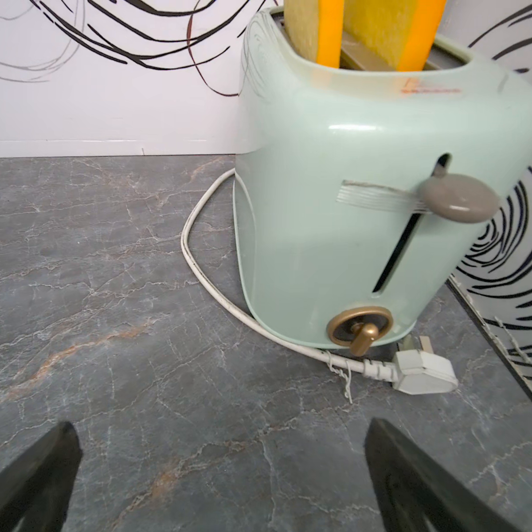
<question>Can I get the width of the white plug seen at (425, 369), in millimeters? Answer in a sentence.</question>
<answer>The breadth of the white plug seen at (425, 369) is about 34 mm.</answer>
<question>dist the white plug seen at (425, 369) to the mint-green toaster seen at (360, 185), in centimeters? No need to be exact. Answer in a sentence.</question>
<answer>The estimated distance from the mint-green toaster seen at (360, 185) to the white plug seen at (425, 369) is 13 cm.</answer>
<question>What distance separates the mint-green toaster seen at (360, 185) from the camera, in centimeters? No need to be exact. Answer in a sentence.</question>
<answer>From the viewpoint of this photo, the mint-green toaster seen at (360, 185) is 13 cm away.</answer>
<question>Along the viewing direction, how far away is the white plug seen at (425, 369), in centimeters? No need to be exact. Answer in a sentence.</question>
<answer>In this image, the depth of the white plug seen at (425, 369) is roughly 19 cm.</answer>
